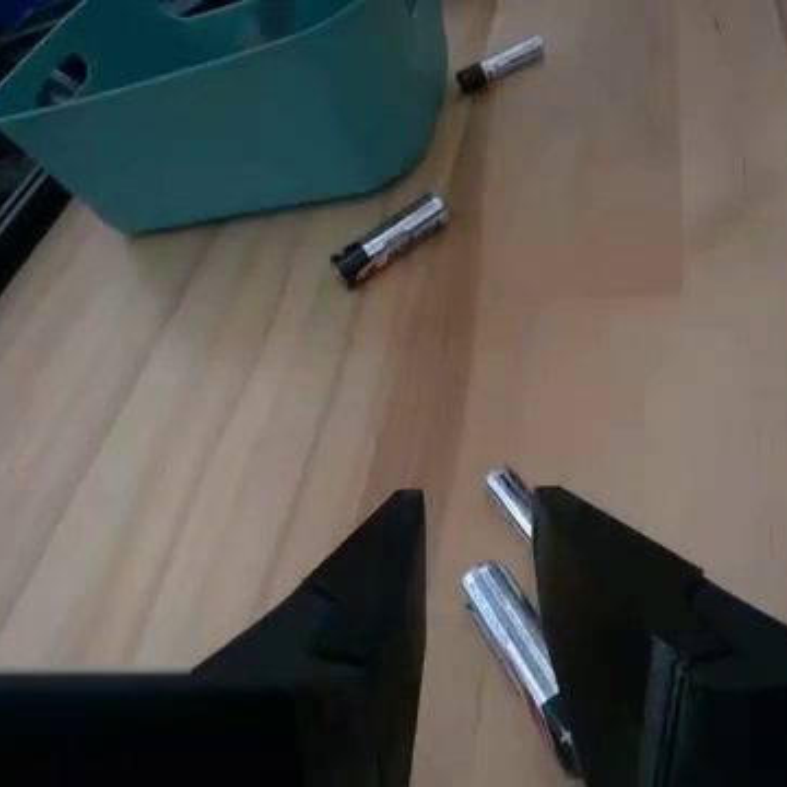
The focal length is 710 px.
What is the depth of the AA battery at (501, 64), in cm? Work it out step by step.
True size ~ 4.3 cm
Edge pixels: (459, 84), (543, 46)
Size in pixels = sqrt((543 - 459)**2 + (84 - 46)**2) = 92 px
Distance = focal length * true size / size in pixels = 710 * 4.3 / 92 = 33.2 cm
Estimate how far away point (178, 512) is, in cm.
23.5
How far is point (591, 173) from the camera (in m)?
0.271
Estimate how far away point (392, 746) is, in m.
0.070
